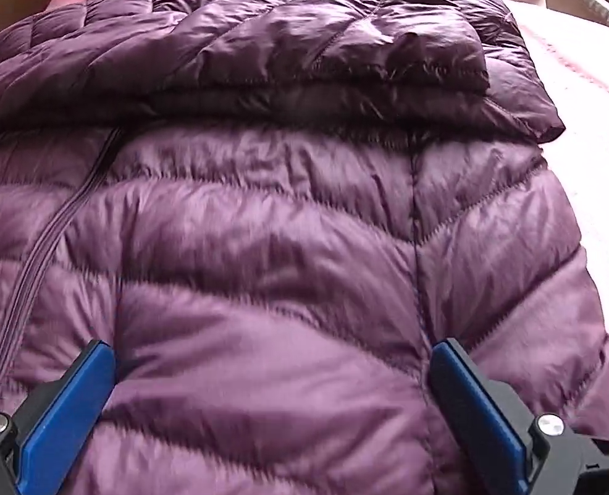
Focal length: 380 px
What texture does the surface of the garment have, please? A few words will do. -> Puffy, with stitched quilting
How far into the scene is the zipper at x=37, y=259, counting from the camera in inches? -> 4.8
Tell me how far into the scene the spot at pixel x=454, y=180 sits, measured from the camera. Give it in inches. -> 5.8
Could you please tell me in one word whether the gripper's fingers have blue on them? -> Yes
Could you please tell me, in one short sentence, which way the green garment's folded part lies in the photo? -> The garment is purple rather than green, and its folded part lies across the top of the photo.
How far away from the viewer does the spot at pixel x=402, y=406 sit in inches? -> 4.1
